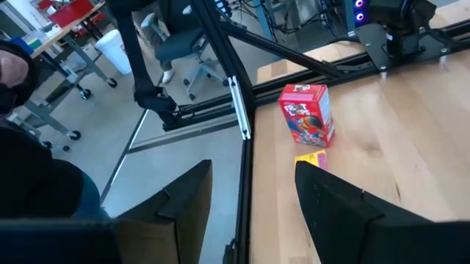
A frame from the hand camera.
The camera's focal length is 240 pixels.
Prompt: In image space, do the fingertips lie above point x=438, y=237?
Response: yes

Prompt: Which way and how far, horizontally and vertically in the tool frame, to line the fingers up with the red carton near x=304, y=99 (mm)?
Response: right 105 millimetres; down 34 millimetres

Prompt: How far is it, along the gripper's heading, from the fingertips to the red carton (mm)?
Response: 289 millimetres

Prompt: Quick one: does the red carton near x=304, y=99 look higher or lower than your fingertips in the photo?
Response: higher

